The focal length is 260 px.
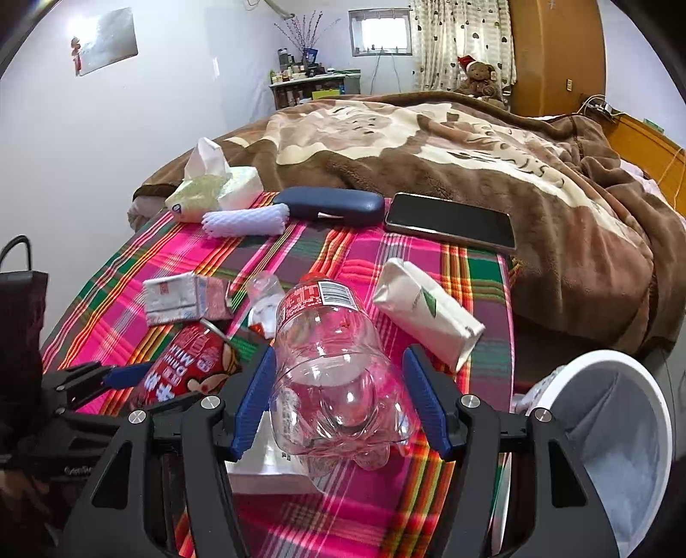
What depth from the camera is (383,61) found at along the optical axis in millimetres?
1752

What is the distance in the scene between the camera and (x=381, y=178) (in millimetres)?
449

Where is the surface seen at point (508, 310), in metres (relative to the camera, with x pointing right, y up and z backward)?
(0.153, -0.022, -0.199)

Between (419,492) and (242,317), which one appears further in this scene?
(242,317)

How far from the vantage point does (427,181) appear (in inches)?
17.24

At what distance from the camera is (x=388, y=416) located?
99 mm

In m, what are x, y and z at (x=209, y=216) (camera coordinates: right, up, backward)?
(-0.161, 0.087, -0.301)

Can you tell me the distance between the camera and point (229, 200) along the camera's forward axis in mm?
327

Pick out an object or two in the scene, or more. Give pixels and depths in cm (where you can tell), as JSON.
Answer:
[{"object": "dark glasses case", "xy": [330, 204]}, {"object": "phone", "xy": [450, 223], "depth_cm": 27.6}, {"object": "white bin", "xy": [608, 429]}, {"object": "white pouch", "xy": [424, 313], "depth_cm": 15.7}, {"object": "brown blanket", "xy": [428, 142], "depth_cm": 69.4}, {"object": "clear plastic bottle", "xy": [325, 365]}]

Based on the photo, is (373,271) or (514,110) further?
(514,110)

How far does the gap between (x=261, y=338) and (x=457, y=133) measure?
2.872 ft

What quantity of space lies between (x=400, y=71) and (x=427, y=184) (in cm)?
224.7

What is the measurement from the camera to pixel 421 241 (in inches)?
10.69

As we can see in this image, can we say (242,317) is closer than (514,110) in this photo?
Yes

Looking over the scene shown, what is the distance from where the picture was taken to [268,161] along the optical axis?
0.553 meters

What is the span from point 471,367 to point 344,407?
123 mm

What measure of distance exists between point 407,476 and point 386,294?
126 mm

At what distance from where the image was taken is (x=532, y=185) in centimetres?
40.6
